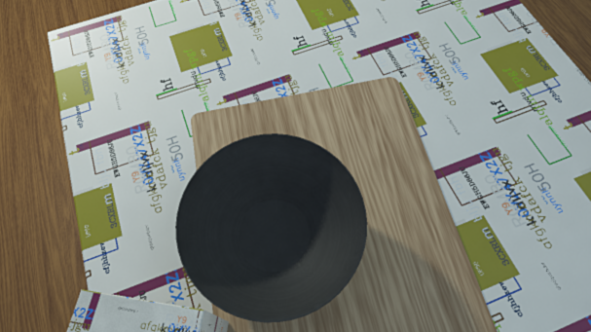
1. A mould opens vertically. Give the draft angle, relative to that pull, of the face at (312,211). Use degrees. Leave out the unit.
54
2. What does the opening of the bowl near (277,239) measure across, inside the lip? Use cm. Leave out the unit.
16.6
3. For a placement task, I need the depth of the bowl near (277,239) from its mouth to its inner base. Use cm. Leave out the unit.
5.6
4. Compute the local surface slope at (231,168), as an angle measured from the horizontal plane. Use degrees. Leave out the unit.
52
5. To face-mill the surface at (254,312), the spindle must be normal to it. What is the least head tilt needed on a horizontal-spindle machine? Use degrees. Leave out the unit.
31
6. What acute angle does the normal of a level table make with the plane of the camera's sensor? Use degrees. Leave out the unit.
67
